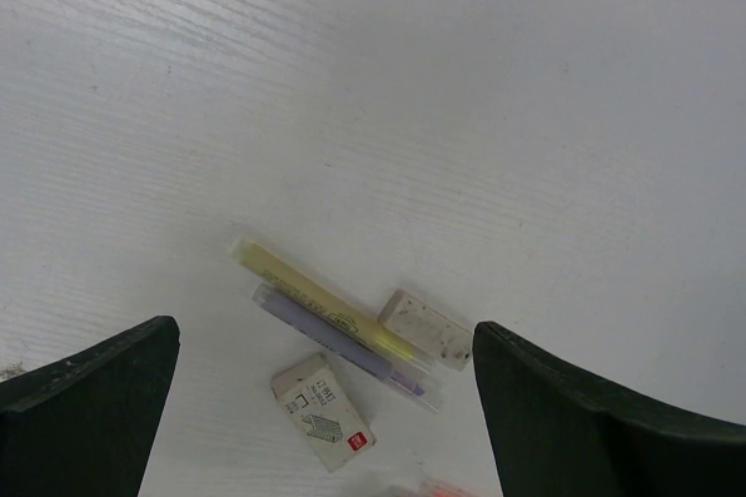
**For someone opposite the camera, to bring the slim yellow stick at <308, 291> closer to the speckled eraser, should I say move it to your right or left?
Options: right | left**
left

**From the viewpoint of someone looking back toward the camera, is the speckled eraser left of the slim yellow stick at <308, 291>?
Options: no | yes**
yes

